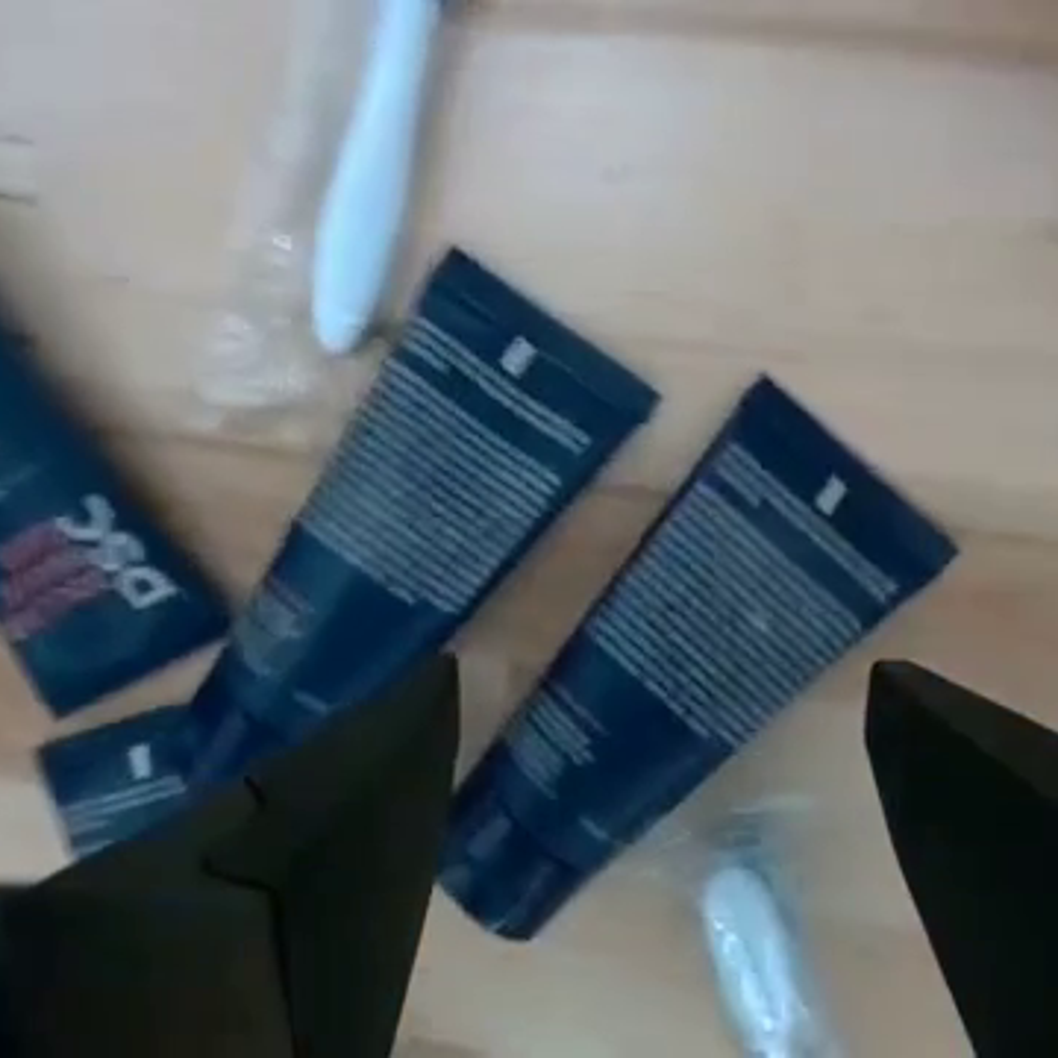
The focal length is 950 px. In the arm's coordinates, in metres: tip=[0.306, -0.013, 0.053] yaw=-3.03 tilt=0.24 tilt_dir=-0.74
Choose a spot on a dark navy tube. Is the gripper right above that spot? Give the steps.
Dark navy tube: pixel (786, 548)
Spot straight below the gripper: (685, 590)
Gap right in the image ≈ 0.017 m
Gap up in the image ≈ 0.007 m
Image right, in the arm's axes = (cos(yaw), sin(yaw)) = (cos(-3.03), sin(-3.03)) = (-0.994, -0.111)
Image up, in the arm's axes = (-sin(yaw), cos(yaw)) = (0.111, -0.994)
Move = gap right · image right + gap up · image up = 0.017 · (-0.994, -0.111) + 0.007 · (0.111, -0.994) = (-0.016, -0.009) m
Target = tip + move = (0.306, -0.013) + (-0.016, -0.009) = (0.290, -0.022) m
Length of the move = √((-0.016)² + (-0.009)²) = 0.018 m
Lined up (within 0.02 m)? 0.018 < 0.02, so yes
